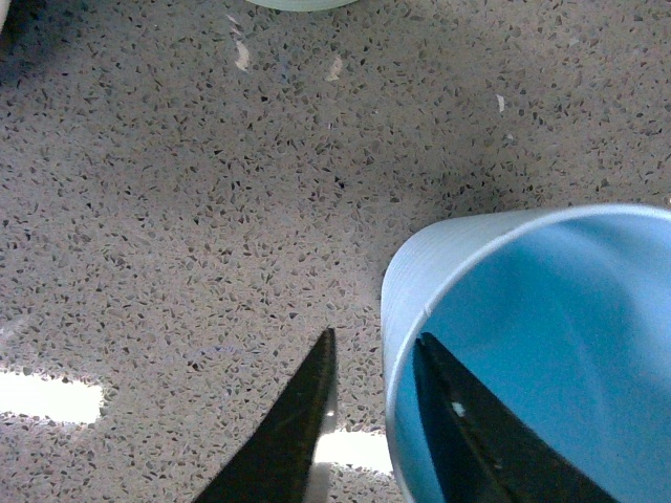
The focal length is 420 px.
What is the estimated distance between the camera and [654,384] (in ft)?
0.33

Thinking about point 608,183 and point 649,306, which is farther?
point 608,183

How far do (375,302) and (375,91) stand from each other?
7.7 cm

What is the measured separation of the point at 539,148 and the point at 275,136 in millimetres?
99

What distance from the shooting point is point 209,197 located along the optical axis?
15.0 cm

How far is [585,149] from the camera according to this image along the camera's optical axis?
0.518 feet

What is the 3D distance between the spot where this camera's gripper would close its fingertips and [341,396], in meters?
0.07

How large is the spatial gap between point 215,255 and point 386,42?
0.10m

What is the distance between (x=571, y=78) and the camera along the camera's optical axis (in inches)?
6.09

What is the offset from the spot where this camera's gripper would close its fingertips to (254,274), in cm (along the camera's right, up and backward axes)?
(-3.9, 1.5, -5.3)

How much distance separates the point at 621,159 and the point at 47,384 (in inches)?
9.19

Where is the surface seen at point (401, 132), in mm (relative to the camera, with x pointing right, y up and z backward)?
(24, 46, -152)

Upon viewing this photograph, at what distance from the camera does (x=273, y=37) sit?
0.14 meters

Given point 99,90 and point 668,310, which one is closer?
point 668,310

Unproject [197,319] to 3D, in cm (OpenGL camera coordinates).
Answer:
(-5.1, -2.3, -15.5)

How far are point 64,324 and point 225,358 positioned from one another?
6.0 centimetres

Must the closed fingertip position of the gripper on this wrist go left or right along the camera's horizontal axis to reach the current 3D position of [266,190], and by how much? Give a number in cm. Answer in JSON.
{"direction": "left", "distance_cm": 3.4}

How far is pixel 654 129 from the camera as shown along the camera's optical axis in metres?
0.16

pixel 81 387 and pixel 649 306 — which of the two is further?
pixel 81 387

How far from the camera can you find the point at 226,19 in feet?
0.47

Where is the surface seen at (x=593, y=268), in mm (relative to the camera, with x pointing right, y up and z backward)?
(70, -3, -113)

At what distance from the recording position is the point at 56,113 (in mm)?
144

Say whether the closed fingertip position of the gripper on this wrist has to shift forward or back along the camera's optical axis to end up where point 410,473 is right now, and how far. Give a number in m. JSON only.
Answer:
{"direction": "back", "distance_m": 0.025}

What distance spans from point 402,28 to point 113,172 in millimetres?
114

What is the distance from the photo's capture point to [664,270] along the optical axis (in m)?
0.09
